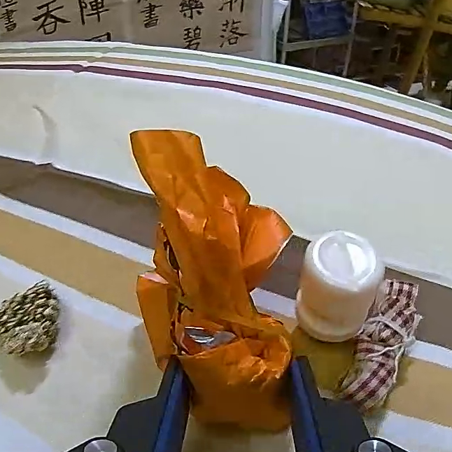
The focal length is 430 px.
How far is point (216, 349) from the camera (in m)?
0.110
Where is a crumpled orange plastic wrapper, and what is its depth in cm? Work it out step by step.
Position in the image: (231, 329)
Endpoints: (210, 166), (220, 425)
Size in the image = √((220 - 210)² + (425 - 166)²) = 259 px
Real size ≈ 7.4 cm
Distance = focal length · real size / size in the image = 430 · 7.4 / 259 = 12.3 cm
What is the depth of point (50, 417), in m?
0.130
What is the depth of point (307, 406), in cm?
9.6
